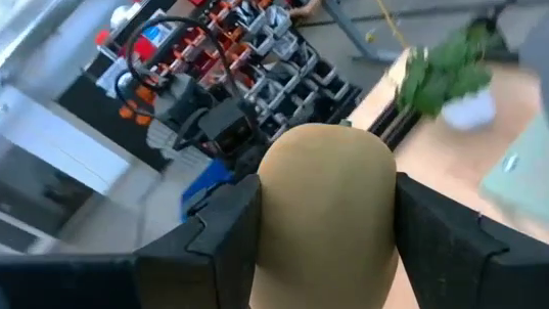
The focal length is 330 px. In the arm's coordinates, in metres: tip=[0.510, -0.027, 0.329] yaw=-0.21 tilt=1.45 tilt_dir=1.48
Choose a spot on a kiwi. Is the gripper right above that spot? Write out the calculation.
Kiwi: pixel (326, 205)
Where the gripper would land: (322, 187)
Gap right in the image ≈ 0.006 m
Gap up in the image ≈ -0.017 m
Image right, in the arm's axes = (cos(yaw), sin(yaw)) = (cos(-0.21), sin(-0.21)) = (0.978, -0.208)
Image up, in the arm's axes = (-sin(yaw), cos(yaw)) = (0.208, 0.978)
Move = gap right * image right + gap up * image up = 0.006 * (0.978, -0.208) + (-0.017) * (0.208, 0.978) = (0.002, -0.018) m
Target = tip + move = (0.510, -0.027) + (0.002, -0.018) = (0.512, -0.045) m
Length of the move = sqrt(0.002^2 + (-0.018)^2) = 0.018 m
Lined up (within 0.02 m)? 0.018 < 0.02, so yes
